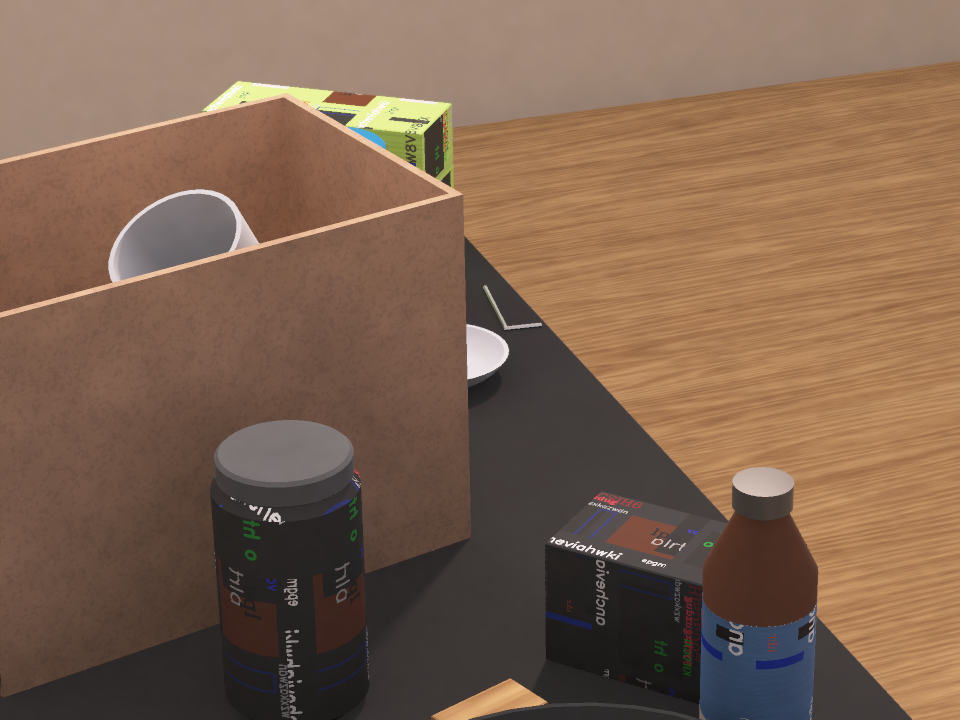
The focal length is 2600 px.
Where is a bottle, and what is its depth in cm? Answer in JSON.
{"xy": [759, 608], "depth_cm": 126.6}
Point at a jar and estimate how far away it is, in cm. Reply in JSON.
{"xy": [290, 571], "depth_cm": 132.0}
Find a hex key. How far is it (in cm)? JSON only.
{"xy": [501, 318], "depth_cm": 181.2}
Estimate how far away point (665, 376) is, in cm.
335.4
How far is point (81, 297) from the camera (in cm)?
133.7
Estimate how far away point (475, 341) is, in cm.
175.9
